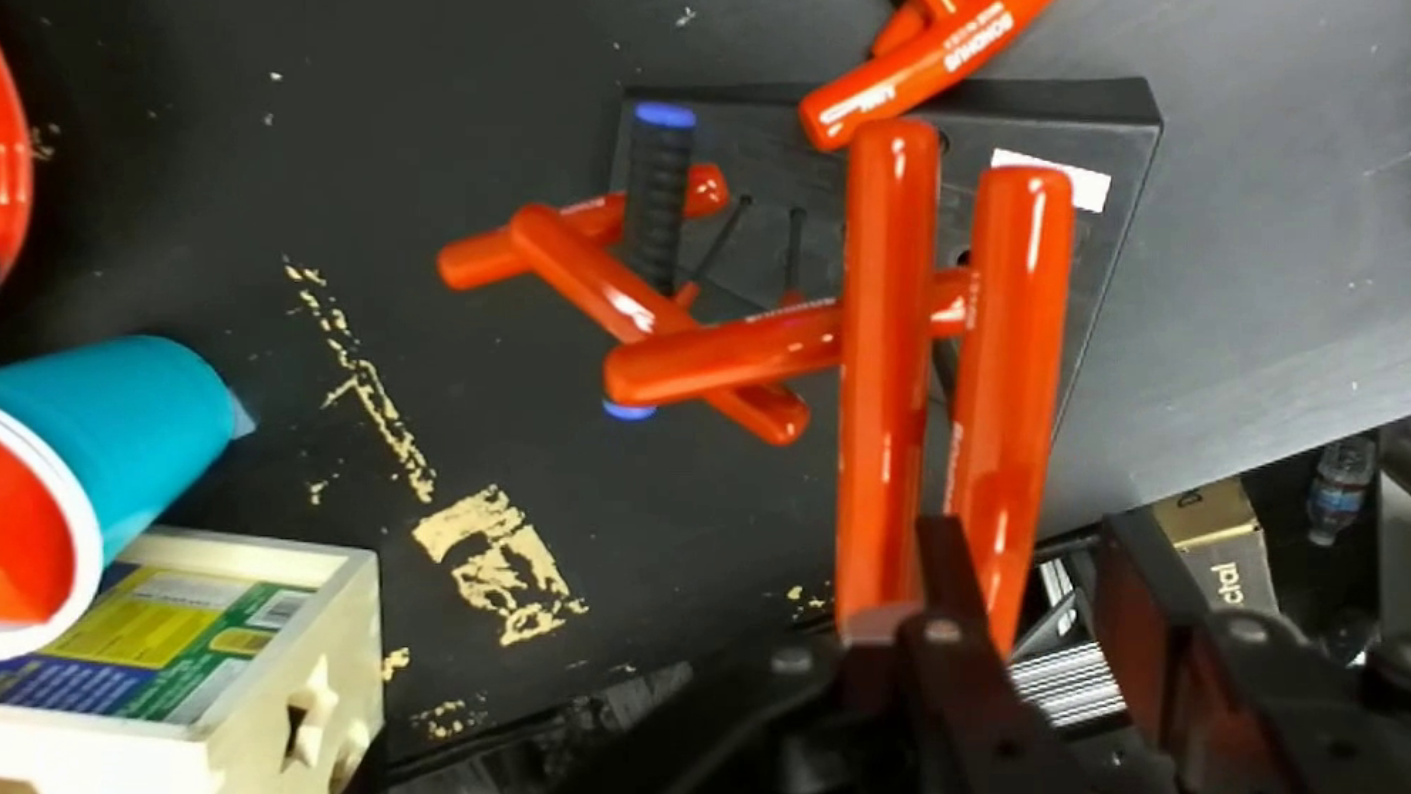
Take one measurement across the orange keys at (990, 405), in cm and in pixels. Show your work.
Real span ≈ 1.8 cm
Edges: (953, 401), (1052, 413)
Span in the image = √((1052 − 953)² + (413 − 401)²) = 100 px
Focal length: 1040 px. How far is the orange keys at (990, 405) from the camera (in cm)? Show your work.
Distance from the camera = focal length × real span ÷ span in the image = 1040 × 1.8 ÷ 100 = 18.7 cm
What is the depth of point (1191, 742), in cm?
12.1
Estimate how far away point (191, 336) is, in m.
0.444
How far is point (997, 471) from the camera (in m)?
0.186
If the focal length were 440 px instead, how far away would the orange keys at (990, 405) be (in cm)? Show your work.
Distance from the camera = focal length × real span ÷ span in the image = 440 × 1.8 ÷ 100 = 7.9 cm
